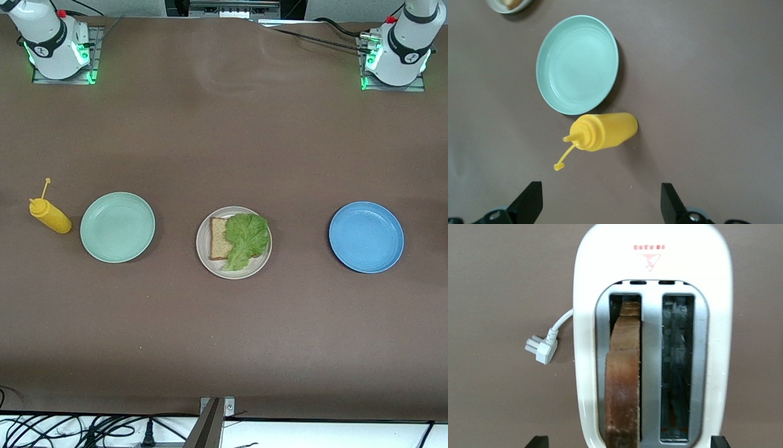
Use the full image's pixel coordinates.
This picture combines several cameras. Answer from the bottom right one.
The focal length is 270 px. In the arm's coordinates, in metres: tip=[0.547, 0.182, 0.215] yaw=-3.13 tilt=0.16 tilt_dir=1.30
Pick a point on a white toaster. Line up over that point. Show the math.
White toaster: pixel (652, 243)
Where the gripper would land: (630, 441)
Offset right in the image ≈ 0.013 m
Offset up in the image ≈ 0.119 m
Image right, in the arm's axes = (cos(yaw), sin(yaw)) = (cos(-3.13), sin(-3.13)) = (-1.000, -0.012)
Image up, in the arm's axes = (-sin(yaw), cos(yaw)) = (0.012, -1.000)
Move = offset right * image right + offset up * image up = 0.013 * (-1.000, -0.012) + 0.119 * (0.012, -1.000) = (-0.012, -0.119) m
Target = tip + move = (0.547, 0.182) + (-0.012, -0.119) = (0.535, 0.063) m
Distance to move = sqrt((-0.012)^2 + (-0.119)^2) = 0.120 m
Lined up to begin with (within 0.02 m)? 0.120 >= 0.02, so no
